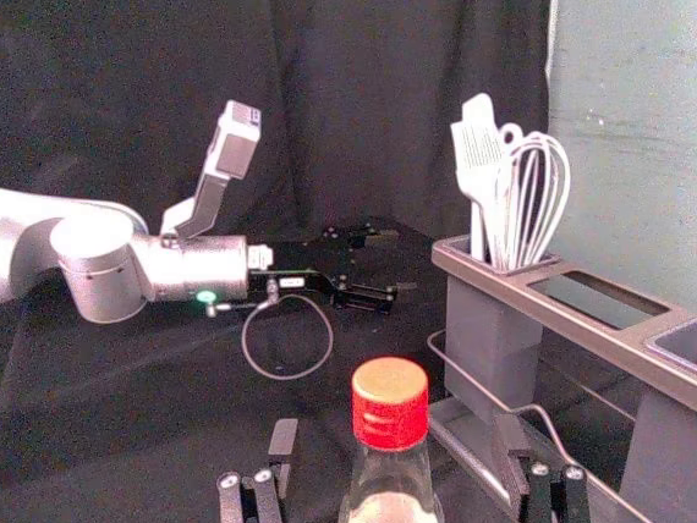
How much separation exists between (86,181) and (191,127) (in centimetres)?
18.5

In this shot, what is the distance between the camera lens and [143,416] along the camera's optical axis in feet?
1.435

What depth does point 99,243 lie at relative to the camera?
38.5 centimetres

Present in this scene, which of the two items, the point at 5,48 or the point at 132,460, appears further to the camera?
the point at 5,48

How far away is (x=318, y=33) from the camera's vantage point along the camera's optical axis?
2.639 feet

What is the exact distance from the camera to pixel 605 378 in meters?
0.449

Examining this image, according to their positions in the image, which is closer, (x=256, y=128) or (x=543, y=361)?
(x=256, y=128)

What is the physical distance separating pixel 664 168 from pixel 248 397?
71.1 cm

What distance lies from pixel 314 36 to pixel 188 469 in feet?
2.273

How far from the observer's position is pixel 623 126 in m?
0.783

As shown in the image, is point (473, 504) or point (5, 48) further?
point (5, 48)

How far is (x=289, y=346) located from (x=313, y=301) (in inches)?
3.98

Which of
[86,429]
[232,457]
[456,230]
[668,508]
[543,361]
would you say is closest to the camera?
[668,508]

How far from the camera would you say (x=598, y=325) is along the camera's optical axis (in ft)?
0.767

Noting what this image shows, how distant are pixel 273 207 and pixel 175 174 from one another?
0.572 feet

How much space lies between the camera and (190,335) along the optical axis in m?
0.553

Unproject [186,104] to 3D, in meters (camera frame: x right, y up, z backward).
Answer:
(-0.256, 0.249, -0.765)

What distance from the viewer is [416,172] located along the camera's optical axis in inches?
37.17

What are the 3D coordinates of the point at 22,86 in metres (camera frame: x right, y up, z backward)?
(-0.463, 0.250, -0.690)

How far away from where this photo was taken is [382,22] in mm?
817

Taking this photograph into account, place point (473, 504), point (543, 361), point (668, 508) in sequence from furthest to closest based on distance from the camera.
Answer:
point (543, 361) > point (473, 504) > point (668, 508)

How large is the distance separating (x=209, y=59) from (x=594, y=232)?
0.732m

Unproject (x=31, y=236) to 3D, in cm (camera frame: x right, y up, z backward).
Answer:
(-25.8, 2.0, -39.6)
